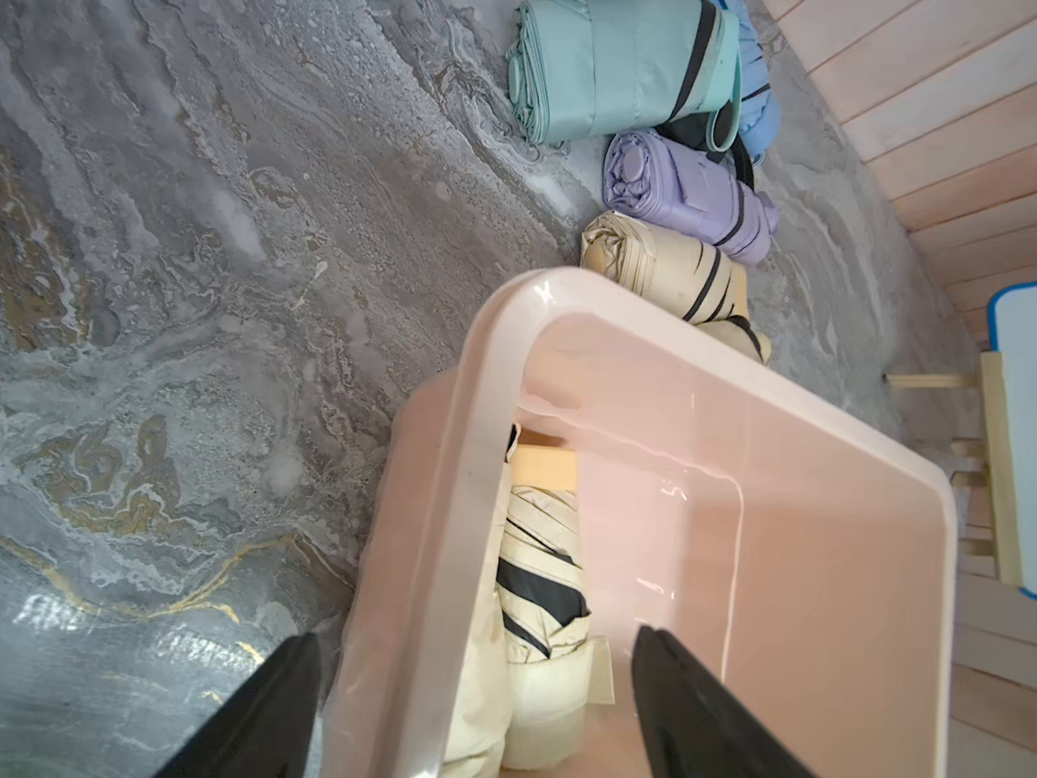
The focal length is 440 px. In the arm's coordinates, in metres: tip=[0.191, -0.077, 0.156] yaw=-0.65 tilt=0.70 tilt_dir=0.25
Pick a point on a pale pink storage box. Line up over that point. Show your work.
Pale pink storage box: pixel (768, 525)
Where the gripper would land: (463, 634)
Offset right in the image ~ 0.253 m
Offset up in the image ~ -0.015 m, after correcting for the viewing angle (in raw pixels, the point is above the landing spot)
Image right, in the arm's axes = (cos(yaw), sin(yaw)) = (cos(-0.65), sin(-0.65)) = (0.796, -0.605)
Image up, in the arm's axes = (-sin(yaw), cos(yaw)) = (0.605, 0.796)
Move = offset right * image right + offset up * image up = 0.253 * (0.796, -0.605) + (-0.015) * (0.605, 0.796) = (0.192, -0.165) m
Target = tip + move = (0.191, -0.077) + (0.192, -0.165) = (0.383, -0.242) m
Length of the move = sqrt(0.192**2 + (-0.165)**2) = 0.253 m
Lined up already (within 0.02 m)? 0.253 >= 0.02, so no
